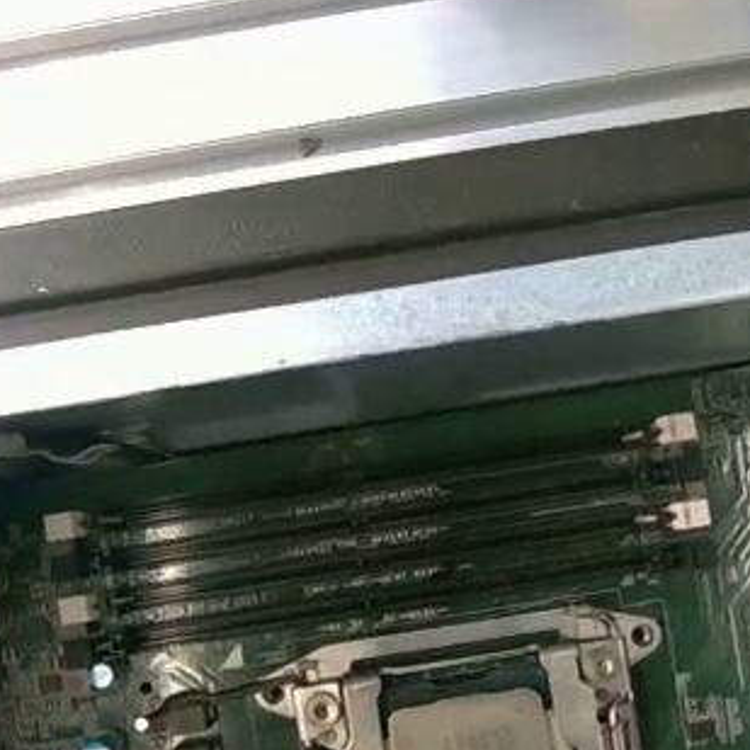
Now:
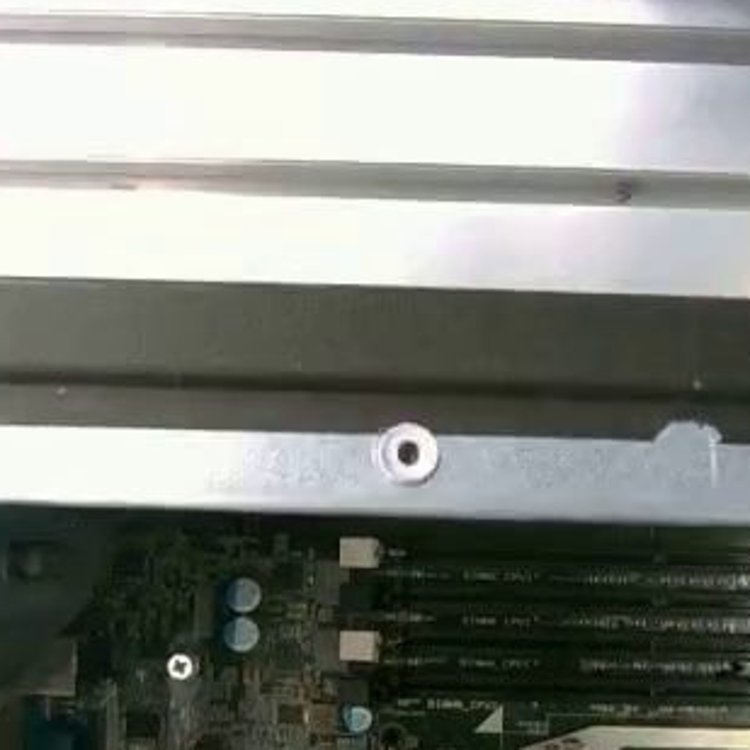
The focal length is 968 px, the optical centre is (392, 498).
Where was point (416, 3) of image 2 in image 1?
[73, 10]
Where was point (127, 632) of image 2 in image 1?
out of view
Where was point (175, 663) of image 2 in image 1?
out of view
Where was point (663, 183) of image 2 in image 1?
[335, 131]
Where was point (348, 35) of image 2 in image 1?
[17, 52]
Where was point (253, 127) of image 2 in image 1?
out of view
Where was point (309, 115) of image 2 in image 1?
out of view
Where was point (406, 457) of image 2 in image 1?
out of view
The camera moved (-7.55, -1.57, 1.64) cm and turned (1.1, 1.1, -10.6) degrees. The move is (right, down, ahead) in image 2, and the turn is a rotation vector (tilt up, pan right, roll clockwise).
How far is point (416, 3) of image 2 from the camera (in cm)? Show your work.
Match in image 1: (73, 10)
Lens distortion: small
Corrected for the turn = (73, 10) rotated by (-1.1, -1.1, 10.6) degrees = (149, -21)
Disparity in x = 149 − 416 = -267 px
Pixels from centre = 149 − 392 = -243 px
Depth = (focal length × move right − pixels from centre × move ahead) ÷ disparity = (968 × (-7.55) − (-243) × 1.64) ÷ (-267) = (-7308.4 − (-398.52)) ÷ (-267) = -6909.88 ÷ (-267) = 25.9 cm
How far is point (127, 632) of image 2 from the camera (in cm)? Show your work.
Match in image 1: out of view, so can't triangulate
Depth by eye ≈ 22.6 cm
